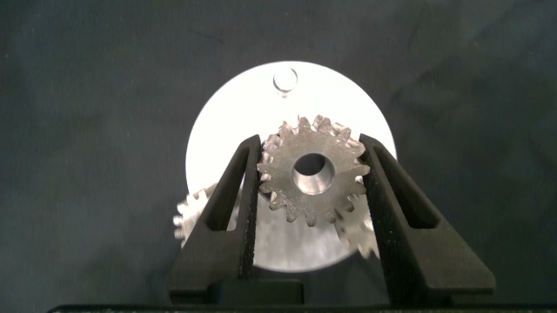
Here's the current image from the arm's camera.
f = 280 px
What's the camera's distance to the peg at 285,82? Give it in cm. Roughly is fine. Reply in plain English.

About 15 centimeters.

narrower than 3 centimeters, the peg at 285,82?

Yes

